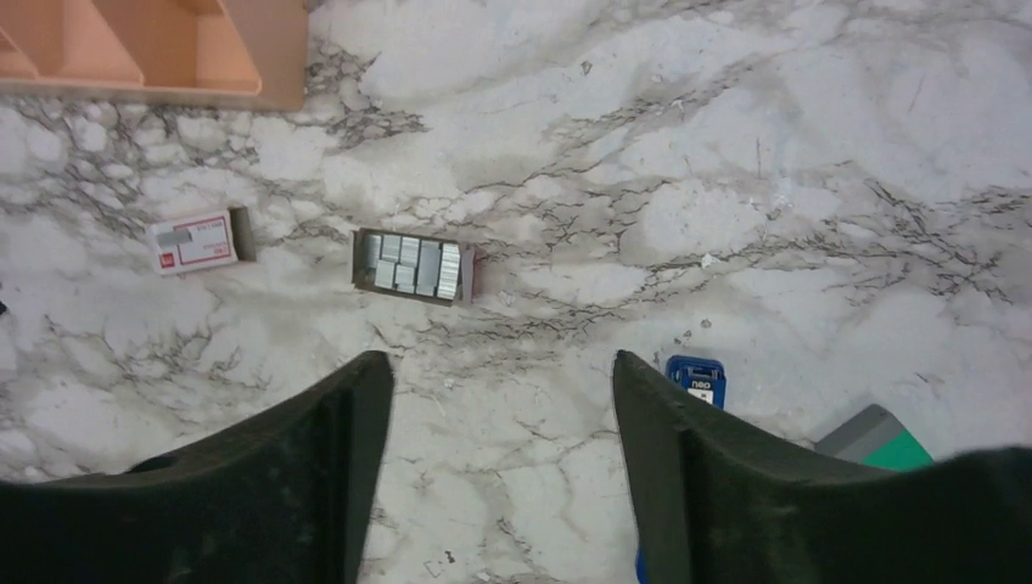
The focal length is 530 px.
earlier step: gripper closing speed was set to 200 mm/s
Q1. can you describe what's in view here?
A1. a gripper with two dark fingers is over a white and grey marble-patterned surface. near the middle is an open box packed with silvery strips, with a small white and red box to its left and part of a peach-coloured divided tray at the top left. on the right there's a small blue item and a grey and green thing, both near the gripper.

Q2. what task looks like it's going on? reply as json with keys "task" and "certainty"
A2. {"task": "picking up or sorting small stationery-like items from a tabletop, maybe into the divided tray", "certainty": "low"}

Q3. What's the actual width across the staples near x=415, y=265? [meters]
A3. I'd say 0.040 m.

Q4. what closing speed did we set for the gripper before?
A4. the gripper closing speed was set to 200 mm/s.

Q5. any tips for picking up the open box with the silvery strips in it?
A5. grip gently, keep it level

